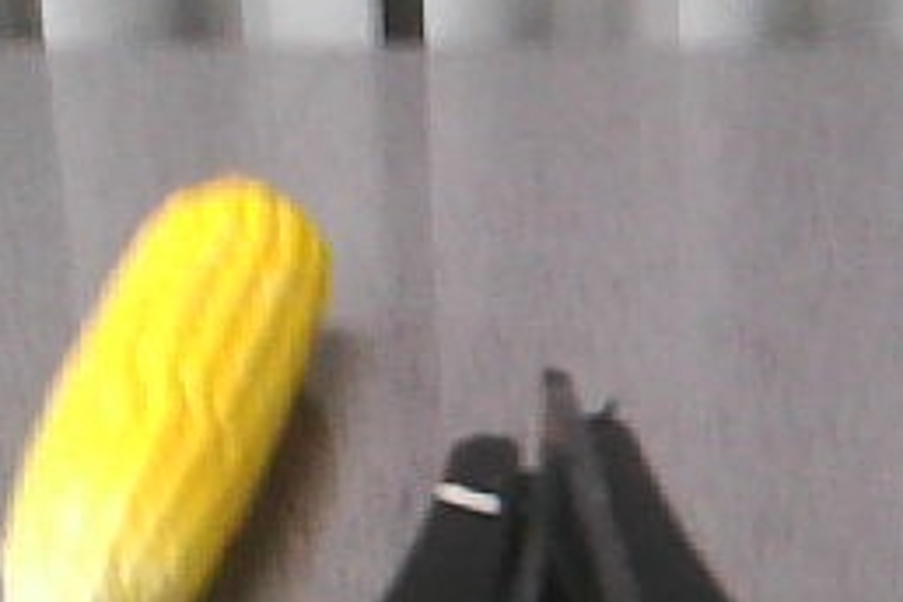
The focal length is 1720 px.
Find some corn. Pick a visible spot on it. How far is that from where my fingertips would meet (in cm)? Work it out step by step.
Where the fingertips would meet: at (561, 561), depth ≈ 11.7 cm
Corn: at (183, 372), depth ≈ 36.5 cm
Forward = object depth - fingertip depth = 36.5 - 11.7 = 24.8 cm
Right of the fingertips ≈ -7.4 cm
Down from the fingertips ≈ 2.8 cm
Straight-line distance = √(forward² + right² + down²) = √(24.8² + (-7.4)² + 2.8²) = 26.0 cm
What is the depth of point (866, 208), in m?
0.563
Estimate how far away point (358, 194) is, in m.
0.587
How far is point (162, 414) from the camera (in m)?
0.348
